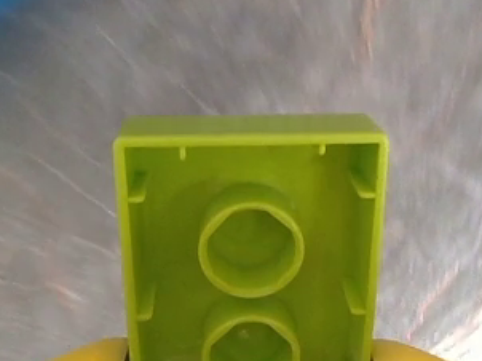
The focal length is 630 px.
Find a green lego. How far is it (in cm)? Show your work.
Location: (251, 216)
Endpoints: (128, 319), (372, 319)
Size in pixels = 372 - 128 = 244 px
Actual size ≈ 3.0 cm
Depth = focal length · actual size / size in pixels = 630 · 3.0 / 244 = 7.7 cm
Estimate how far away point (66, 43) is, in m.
0.15
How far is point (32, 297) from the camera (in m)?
0.16
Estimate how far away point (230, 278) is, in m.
0.08
